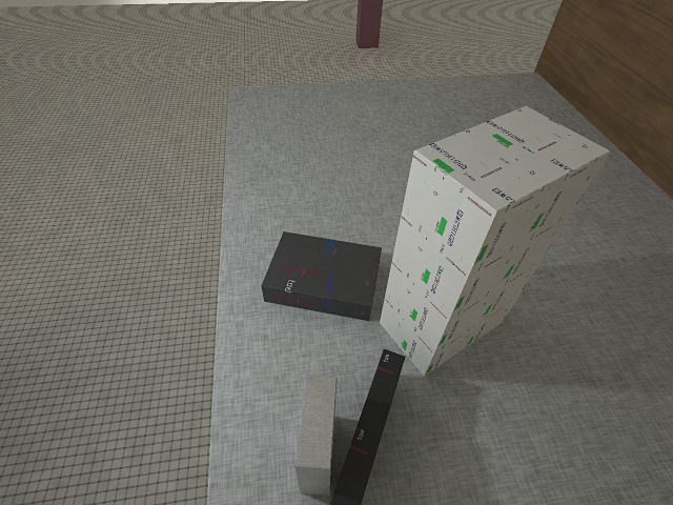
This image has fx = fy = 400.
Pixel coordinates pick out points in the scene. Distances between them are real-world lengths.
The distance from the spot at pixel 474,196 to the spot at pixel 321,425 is 21.1 cm.
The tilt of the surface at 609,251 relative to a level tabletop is 0°.
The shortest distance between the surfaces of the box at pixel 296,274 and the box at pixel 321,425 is 12.2 cm.
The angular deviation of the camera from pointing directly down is 41°.
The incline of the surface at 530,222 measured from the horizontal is 90°.
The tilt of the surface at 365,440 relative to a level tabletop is 0°.
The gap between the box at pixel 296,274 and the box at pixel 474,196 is 1.3 cm.
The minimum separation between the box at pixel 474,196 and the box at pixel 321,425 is 10.8 cm.
